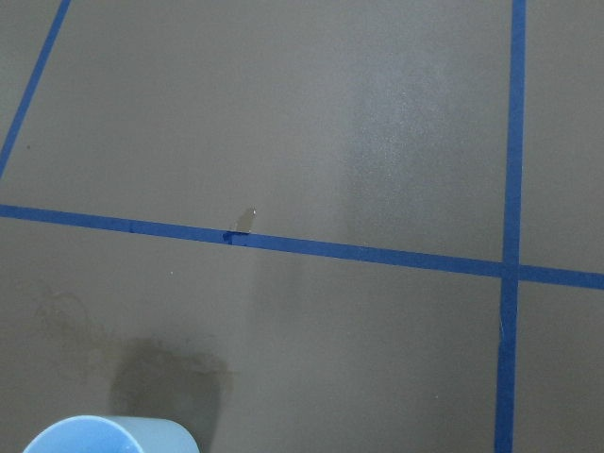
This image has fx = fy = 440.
[INFO] farther item, the point at <348, 380> vs the point at <38, 223>: the point at <38, 223>
[INFO] depth order the point at <415, 361> vs the point at <115, 277> - farther: the point at <115, 277>
[INFO] lens-to-point at <126, 223> distance: 33 centimetres
[INFO] the point at <346, 155> depth (from camera): 32 centimetres
[INFO] estimated 3D distance, the point at <348, 380> to the point at <115, 277>: 18 centimetres
[INFO] camera depth of the point at <530, 248>: 28 centimetres
